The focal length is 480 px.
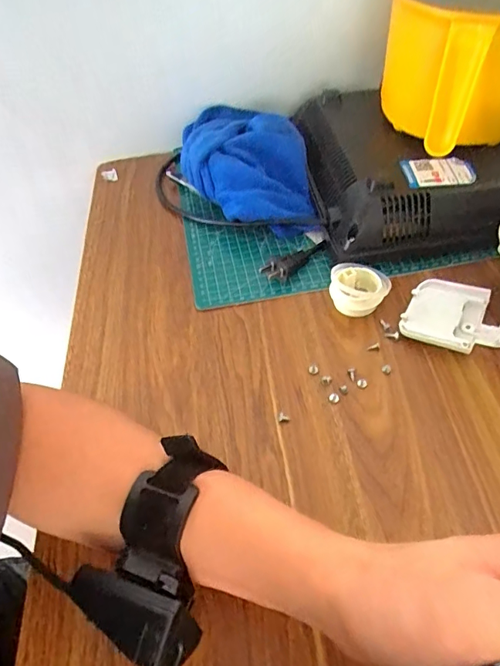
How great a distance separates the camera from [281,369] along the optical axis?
39.1 cm

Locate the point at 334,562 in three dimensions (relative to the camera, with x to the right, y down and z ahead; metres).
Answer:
(0.036, 0.099, 0.204)

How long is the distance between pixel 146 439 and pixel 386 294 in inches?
9.76

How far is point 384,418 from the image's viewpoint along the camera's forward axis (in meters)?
0.358

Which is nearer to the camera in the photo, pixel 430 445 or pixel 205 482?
pixel 205 482

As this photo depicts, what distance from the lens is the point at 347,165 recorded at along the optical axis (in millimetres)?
481

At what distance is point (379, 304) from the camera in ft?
1.402

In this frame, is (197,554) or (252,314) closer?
(197,554)

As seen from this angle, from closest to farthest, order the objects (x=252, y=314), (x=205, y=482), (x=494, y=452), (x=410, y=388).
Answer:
(x=205, y=482) < (x=494, y=452) < (x=410, y=388) < (x=252, y=314)

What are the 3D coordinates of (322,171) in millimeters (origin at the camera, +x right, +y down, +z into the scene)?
(75, -169, 496)

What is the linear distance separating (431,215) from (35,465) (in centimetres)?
39.2

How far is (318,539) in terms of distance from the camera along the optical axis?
0.217 m

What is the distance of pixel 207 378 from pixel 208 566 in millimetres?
174

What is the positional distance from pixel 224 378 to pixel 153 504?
0.507ft

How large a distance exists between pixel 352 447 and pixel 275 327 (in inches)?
5.03

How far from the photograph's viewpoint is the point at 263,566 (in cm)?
21.3

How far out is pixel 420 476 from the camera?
32.9 centimetres

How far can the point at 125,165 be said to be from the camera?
62.6 cm

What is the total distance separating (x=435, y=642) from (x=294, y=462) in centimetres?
18.4

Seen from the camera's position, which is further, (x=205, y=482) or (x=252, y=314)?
(x=252, y=314)

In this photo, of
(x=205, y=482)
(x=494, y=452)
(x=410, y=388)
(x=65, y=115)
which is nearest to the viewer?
(x=205, y=482)

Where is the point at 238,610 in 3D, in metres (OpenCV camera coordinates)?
(-0.007, 0.164, 0.280)

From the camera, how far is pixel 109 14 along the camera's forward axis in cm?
28.1
